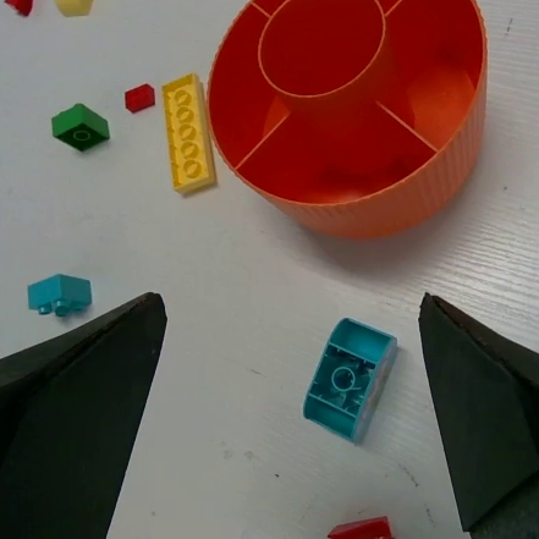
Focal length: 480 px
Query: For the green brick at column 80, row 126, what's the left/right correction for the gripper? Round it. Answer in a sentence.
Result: To line the gripper up with the green brick at column 80, row 126, it needs to move 18 cm left.
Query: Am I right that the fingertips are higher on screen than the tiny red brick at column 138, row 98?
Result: No.
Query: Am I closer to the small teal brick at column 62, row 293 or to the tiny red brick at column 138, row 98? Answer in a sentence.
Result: Of the small teal brick at column 62, row 293 and the tiny red brick at column 138, row 98, the one closer to the gripper's fingertips is the small teal brick.
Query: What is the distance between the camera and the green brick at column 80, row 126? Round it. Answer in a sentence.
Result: Looking through the camera, the green brick at column 80, row 126 is about 39 cm away.
